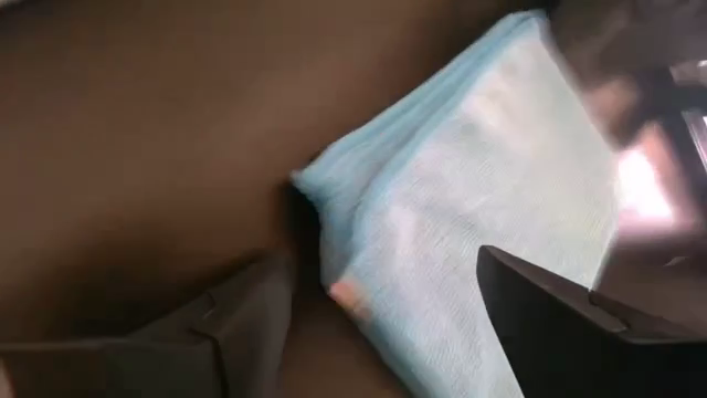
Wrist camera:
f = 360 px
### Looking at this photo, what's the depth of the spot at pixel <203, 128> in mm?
110

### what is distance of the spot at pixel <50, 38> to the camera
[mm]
92

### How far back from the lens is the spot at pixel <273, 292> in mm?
85

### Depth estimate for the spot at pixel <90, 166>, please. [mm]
93

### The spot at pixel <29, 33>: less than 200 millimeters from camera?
yes

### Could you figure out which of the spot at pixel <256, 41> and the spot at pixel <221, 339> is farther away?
spot at pixel <256, 41>

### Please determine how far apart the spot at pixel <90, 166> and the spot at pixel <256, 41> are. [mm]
66

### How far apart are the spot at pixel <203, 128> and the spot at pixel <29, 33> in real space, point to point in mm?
45

